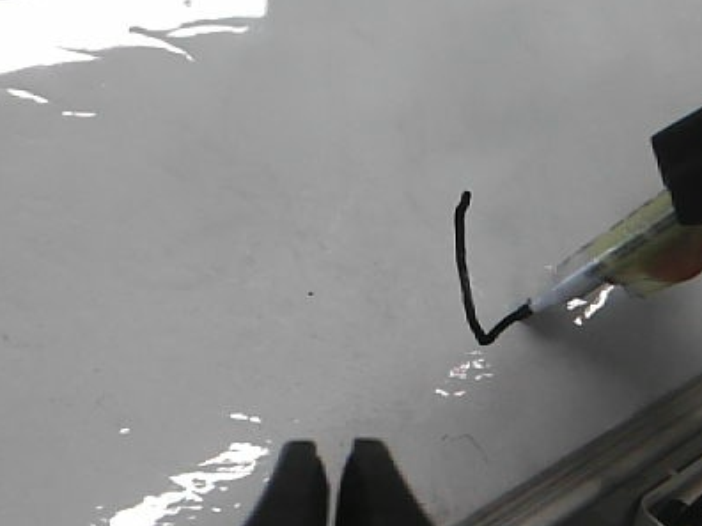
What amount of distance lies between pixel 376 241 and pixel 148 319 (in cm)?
8.9

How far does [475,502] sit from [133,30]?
7.84 inches

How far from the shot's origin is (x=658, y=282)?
0.33 meters

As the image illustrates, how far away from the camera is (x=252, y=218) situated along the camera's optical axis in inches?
11.62

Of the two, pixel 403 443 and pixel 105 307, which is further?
pixel 403 443

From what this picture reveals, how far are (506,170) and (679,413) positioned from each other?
0.12 metres

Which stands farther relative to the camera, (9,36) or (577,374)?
(577,374)

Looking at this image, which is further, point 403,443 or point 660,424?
point 660,424

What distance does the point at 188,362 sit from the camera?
27.4cm

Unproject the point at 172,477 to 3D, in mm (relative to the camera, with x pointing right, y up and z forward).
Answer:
(-54, -65, 263)

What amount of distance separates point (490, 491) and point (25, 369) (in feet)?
0.54

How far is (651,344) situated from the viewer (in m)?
0.37

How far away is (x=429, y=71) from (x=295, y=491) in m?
0.27

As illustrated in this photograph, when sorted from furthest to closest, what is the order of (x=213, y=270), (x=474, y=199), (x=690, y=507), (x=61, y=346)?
1. (x=690, y=507)
2. (x=474, y=199)
3. (x=213, y=270)
4. (x=61, y=346)

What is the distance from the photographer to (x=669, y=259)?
1.043ft

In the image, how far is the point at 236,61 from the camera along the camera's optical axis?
305 millimetres

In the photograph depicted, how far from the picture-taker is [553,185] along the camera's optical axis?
36.2cm

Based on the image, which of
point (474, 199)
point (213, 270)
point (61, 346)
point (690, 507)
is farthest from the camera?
point (690, 507)

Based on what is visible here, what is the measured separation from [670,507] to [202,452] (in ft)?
1.13

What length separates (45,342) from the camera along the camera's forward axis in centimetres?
25.5

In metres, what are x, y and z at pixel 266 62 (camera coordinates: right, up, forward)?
(-0.030, 0.071, 0.310)

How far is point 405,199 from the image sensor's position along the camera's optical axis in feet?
1.07

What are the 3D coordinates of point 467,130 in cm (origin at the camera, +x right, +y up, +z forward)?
(4.6, 5.3, 34.8)
